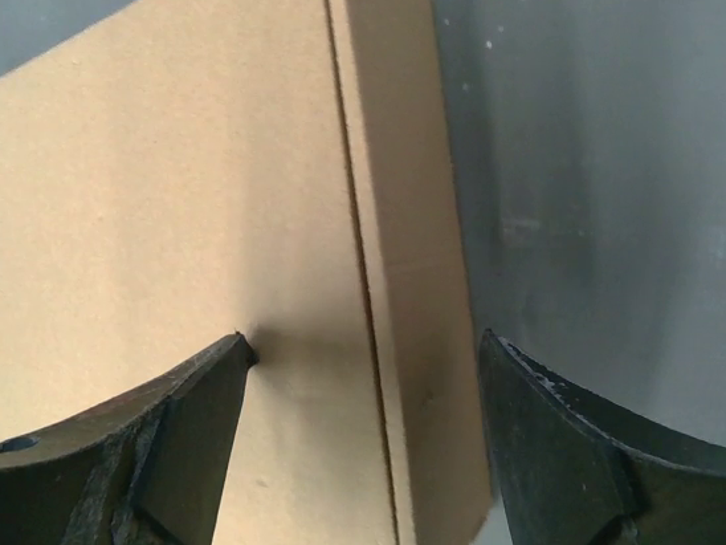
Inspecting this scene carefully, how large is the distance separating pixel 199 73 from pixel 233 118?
0.74 inches

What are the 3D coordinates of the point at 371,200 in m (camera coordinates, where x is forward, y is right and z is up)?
(0.127, 0.002, 0.017)

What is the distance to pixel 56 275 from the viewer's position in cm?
19.9

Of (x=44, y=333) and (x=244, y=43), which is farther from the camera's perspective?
(x=44, y=333)

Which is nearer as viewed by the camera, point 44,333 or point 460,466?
point 460,466

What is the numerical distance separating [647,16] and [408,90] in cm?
6.8

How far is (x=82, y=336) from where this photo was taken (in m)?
0.194

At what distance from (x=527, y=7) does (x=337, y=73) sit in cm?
7.2

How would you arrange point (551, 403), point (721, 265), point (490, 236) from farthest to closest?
point (490, 236) → point (721, 265) → point (551, 403)

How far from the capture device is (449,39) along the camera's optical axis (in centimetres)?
17.0

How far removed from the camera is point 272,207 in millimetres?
140

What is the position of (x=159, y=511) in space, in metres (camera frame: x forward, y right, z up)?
(0.086, -0.034, -0.040)

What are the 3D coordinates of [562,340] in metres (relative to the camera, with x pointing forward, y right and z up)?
(0.162, 0.063, -0.021)

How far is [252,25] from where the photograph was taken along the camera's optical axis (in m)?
0.137

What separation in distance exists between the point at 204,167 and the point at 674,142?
0.436ft

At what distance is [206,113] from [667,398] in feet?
0.516

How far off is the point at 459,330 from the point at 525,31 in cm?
9.5

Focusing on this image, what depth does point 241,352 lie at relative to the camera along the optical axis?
141 mm

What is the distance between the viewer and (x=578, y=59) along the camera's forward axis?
150 millimetres

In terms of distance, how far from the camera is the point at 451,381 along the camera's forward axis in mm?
156

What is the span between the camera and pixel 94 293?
0.614ft

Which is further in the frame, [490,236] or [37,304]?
[37,304]

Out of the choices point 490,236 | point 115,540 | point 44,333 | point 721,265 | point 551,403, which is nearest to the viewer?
point 115,540
